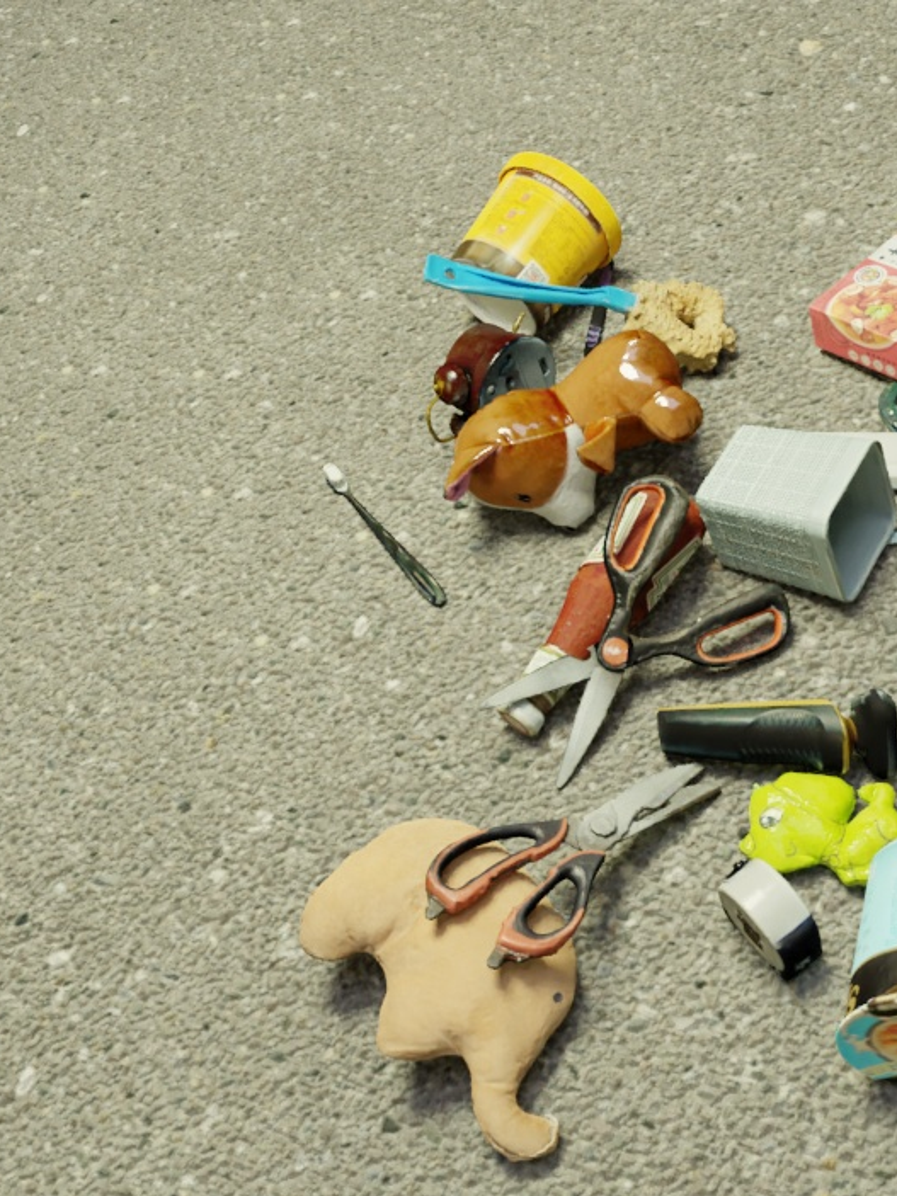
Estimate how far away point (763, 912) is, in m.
0.926
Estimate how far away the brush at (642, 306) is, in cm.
124.8
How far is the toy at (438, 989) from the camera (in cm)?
95.2
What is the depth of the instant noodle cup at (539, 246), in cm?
131.2
